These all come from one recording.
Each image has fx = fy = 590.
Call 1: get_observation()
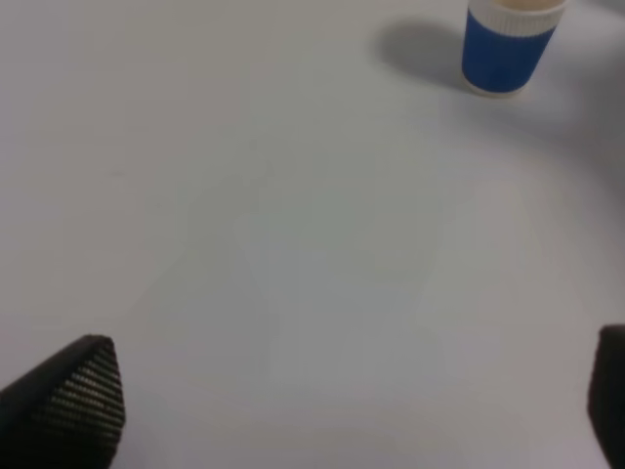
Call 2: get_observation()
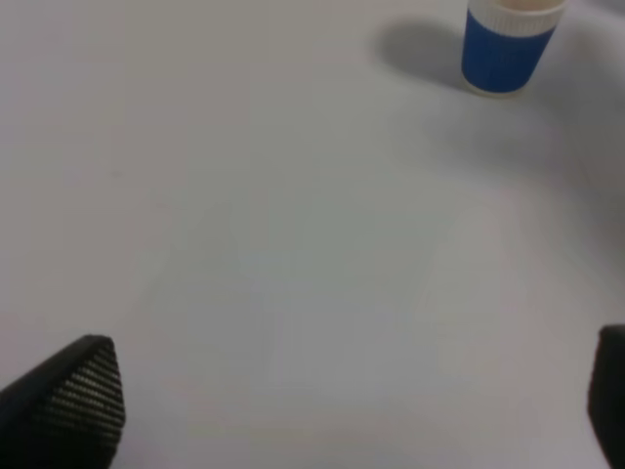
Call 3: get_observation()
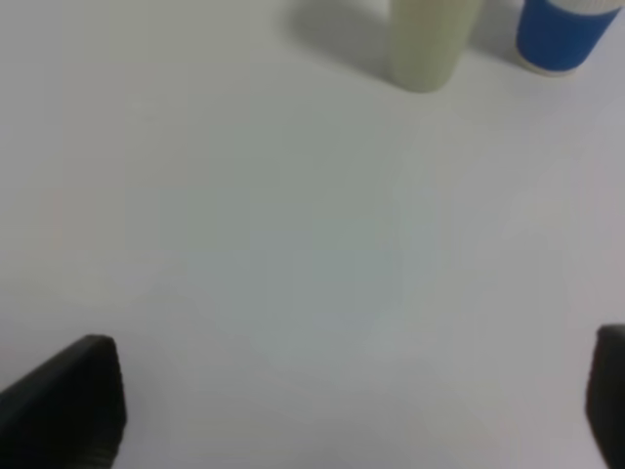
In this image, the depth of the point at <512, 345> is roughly 12.6 inches.
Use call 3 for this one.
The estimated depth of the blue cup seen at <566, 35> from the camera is 15.9 inches.
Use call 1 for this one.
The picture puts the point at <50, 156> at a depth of 17.3 inches.
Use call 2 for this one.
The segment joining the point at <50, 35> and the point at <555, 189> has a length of 17.7 inches.
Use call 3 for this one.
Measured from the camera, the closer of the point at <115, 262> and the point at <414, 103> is the point at <115, 262>.
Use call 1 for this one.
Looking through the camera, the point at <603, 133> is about 18.1 inches away.
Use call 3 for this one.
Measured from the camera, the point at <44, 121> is 15.8 inches away.
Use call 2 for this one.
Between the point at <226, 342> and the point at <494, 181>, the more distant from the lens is the point at <494, 181>.
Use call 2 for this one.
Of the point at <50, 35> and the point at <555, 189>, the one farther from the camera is the point at <50, 35>.
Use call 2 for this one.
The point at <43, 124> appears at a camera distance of 18.3 inches.
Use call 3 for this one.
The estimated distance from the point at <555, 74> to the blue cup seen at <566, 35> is 1.5 inches.
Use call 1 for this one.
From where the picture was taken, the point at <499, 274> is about 14.7 inches away.
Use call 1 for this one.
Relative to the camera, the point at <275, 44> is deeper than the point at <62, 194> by 4.7 inches.
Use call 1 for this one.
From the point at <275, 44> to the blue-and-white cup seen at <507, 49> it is 7.9 inches.
